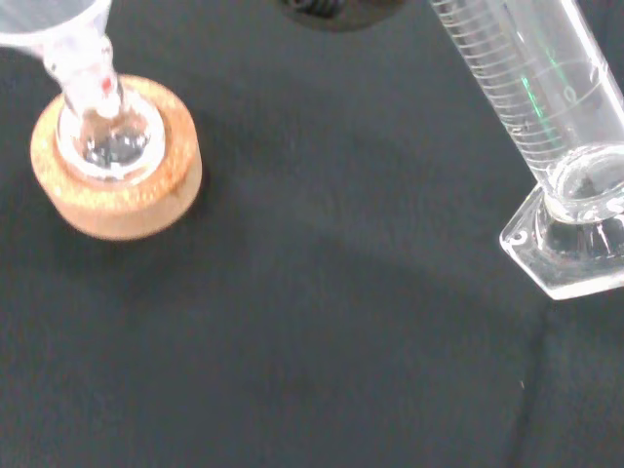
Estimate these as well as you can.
> From this vantage point, how far off is the flask near (105, 146)? Write numbers in words.
Twenty-eight centimetres
> I'd like the distance from the camera to pixel (386, 319). Write numbers in words.
Thirty centimetres
> please estimate depth for pixel (490, 244)
Write numbers in words.
Thirty-three centimetres
> How far is it from the flask near (105, 146) over to pixel (490, 244)? Write numbers in words.
Twenty centimetres
> distance from pixel (503, 324) to pixel (386, 319)? Write numbers in words.
Six centimetres
> Tell me the distance from the camera to pixel (503, 324). Write numbers in words.
Thirty-one centimetres
> How far is pixel (426, 409) from me, looking through this camera? Write numbers in words.
Twenty-eight centimetres
